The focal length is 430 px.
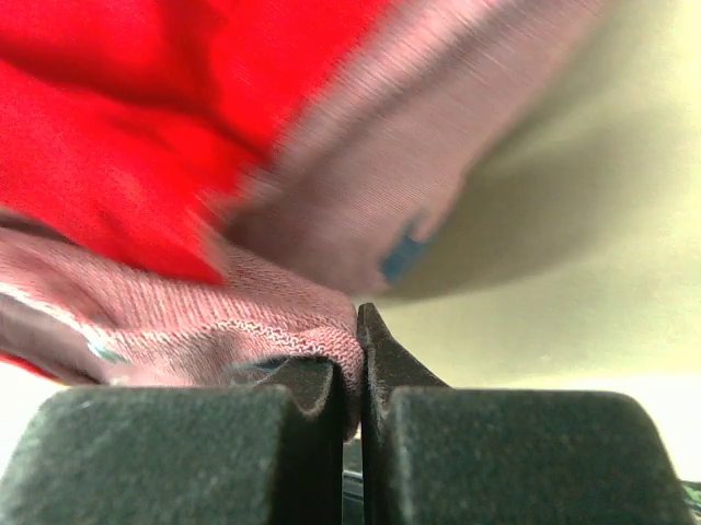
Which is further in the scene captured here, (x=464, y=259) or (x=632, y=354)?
(x=464, y=259)

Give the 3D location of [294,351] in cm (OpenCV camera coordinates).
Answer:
(-1.5, 1.9, 9.9)

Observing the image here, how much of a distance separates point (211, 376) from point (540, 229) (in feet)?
0.77

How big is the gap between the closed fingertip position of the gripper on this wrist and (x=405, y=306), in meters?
0.21

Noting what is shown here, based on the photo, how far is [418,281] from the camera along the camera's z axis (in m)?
0.35

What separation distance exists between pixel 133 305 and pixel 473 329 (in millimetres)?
252

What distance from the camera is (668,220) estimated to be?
8.99 inches

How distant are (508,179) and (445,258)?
0.243ft

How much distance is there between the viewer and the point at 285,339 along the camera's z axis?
0.10 metres

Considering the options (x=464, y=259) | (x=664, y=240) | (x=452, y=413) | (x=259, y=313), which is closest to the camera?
(x=452, y=413)

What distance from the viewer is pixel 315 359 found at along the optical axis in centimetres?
9.5

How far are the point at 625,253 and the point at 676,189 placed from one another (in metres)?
0.04

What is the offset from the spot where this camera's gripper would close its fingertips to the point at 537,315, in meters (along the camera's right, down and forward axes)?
(0.118, 0.015, 0.128)

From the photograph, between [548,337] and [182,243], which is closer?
[182,243]

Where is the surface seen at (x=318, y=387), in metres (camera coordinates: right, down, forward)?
(-0.007, 0.022, 0.078)

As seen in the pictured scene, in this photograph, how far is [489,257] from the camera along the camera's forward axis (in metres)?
0.30

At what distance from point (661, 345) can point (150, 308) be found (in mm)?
250

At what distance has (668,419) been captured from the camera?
0.740 feet

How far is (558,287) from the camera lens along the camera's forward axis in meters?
0.27

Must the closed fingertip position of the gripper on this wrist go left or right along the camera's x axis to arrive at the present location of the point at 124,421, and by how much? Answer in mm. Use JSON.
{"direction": "left", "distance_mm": 17}

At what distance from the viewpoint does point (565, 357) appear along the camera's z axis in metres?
0.27

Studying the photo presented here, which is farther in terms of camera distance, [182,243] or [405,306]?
[405,306]

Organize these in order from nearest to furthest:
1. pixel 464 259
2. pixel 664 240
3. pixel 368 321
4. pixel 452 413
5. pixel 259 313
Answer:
pixel 452 413
pixel 259 313
pixel 368 321
pixel 664 240
pixel 464 259

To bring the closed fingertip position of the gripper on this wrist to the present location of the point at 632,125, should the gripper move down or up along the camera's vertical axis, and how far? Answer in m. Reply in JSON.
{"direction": "up", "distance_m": 0.097}

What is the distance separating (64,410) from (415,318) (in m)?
0.33

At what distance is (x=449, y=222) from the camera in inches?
12.97

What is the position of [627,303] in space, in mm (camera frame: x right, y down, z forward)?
(153, 20, 241)
